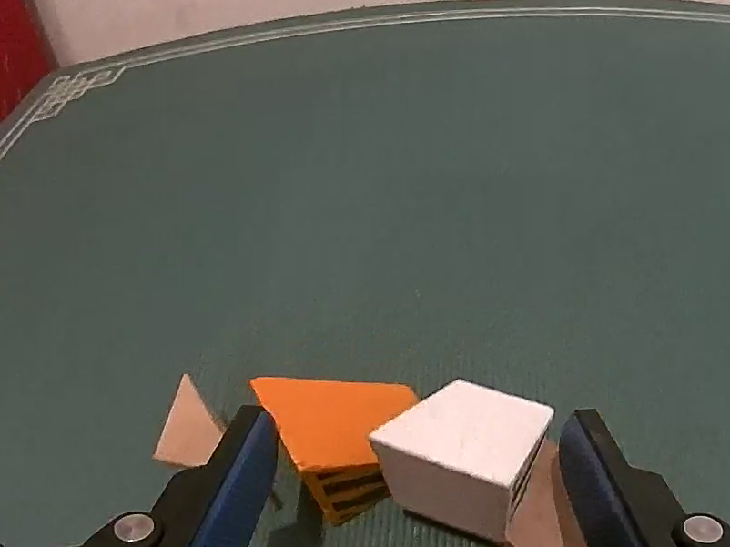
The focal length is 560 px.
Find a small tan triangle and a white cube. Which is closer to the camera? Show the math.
Small tan triangle: pixel (194, 431), depth: about 13.7 cm
White cube: pixel (457, 456), depth: about 10.7 cm
Comparison: 10.7 < 13.7
Answer: white cube
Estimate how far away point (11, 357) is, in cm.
19.8
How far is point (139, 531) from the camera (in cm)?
7.0
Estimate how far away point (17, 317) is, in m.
0.214
